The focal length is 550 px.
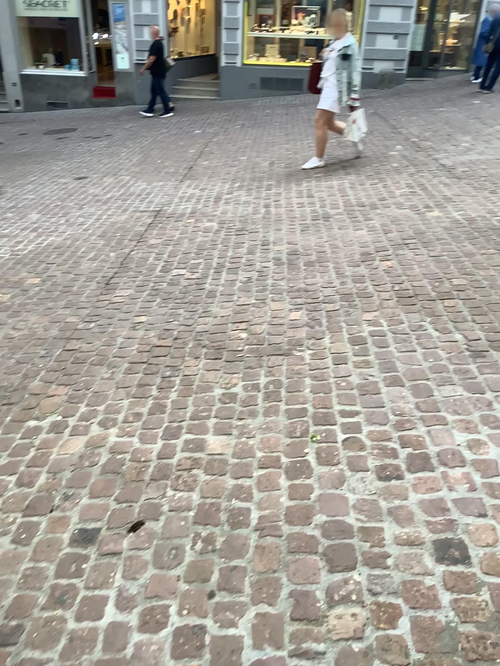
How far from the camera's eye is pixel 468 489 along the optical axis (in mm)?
1866

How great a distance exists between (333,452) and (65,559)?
1007 mm

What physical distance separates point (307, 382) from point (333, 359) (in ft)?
0.76

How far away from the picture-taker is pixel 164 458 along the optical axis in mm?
2186

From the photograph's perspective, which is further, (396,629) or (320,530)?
(320,530)

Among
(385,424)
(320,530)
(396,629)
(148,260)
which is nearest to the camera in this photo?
(396,629)

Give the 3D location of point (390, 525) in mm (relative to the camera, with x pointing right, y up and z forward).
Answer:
(451, -637, 1764)

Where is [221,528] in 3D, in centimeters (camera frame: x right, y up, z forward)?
(-9, -67, 184)

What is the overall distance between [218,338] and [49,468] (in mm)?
1157

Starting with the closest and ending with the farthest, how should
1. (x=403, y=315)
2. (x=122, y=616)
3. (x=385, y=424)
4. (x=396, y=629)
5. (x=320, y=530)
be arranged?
1. (x=396, y=629)
2. (x=122, y=616)
3. (x=320, y=530)
4. (x=385, y=424)
5. (x=403, y=315)

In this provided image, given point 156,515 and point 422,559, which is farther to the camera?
point 156,515

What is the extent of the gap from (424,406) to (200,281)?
76.0 inches

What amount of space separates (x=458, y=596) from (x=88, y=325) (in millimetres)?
2484

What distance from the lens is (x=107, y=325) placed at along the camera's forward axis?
3.31 m

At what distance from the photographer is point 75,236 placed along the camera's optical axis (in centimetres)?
491

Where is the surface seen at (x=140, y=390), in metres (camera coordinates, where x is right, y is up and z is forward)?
(-0.52, -0.31, 2.64)

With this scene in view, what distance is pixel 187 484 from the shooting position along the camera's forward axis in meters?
2.04

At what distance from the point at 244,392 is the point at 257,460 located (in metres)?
0.47

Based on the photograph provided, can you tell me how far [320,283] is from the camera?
3.55m

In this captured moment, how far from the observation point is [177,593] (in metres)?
1.64

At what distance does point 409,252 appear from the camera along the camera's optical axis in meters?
3.90

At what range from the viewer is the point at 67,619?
1597 mm

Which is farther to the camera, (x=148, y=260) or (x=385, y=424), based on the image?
(x=148, y=260)
